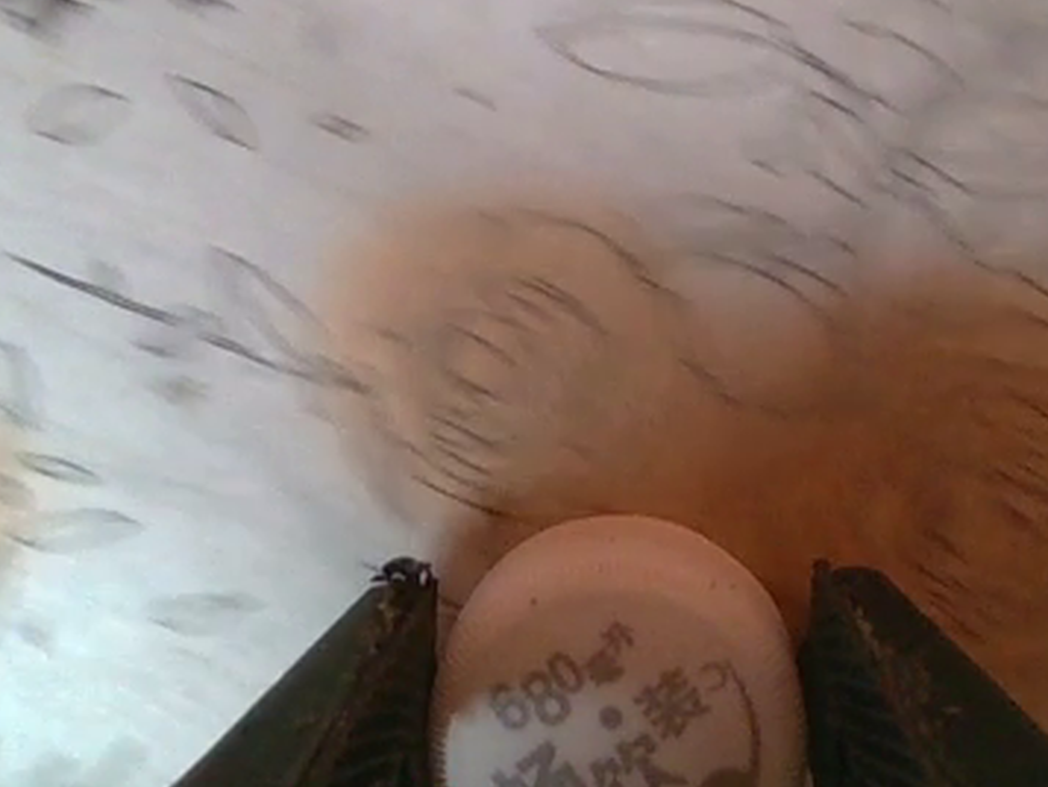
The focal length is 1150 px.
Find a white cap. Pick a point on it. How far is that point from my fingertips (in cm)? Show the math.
Where the fingertips would meet: at (627, 634), depth ≈ 9.6 cm
White cap: at (620, 738), depth ≈ 8.4 cm
Forward = object depth - fingertip depth = 8.4 - 9.6 = -1.2 cm
Right of the fingertips ≈ -0.1 cm
Down from the fingertips ≈ 0.4 cm
Total distance = √(forward² + right² + down²) = √((-1.2)² + (-0.1)² + 0.4²) = 1.3 cm
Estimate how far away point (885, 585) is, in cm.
8.6
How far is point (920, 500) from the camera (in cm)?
9.6
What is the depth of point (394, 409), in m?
0.10
